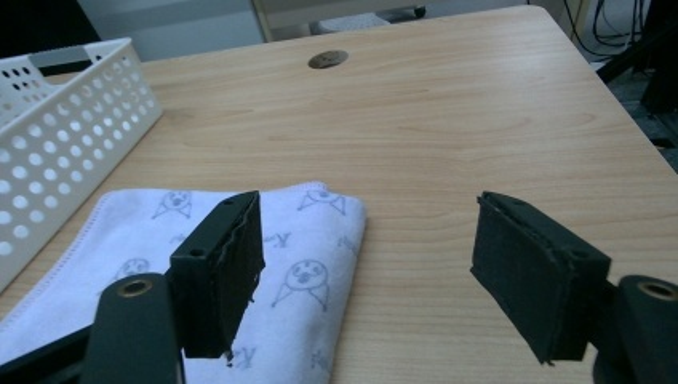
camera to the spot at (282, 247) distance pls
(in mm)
185

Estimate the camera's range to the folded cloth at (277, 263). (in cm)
17.9

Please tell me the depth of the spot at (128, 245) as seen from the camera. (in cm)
21.0

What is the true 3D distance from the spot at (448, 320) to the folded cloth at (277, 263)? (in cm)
8.8

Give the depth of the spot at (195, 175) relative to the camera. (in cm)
29.4

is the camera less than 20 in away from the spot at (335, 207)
yep

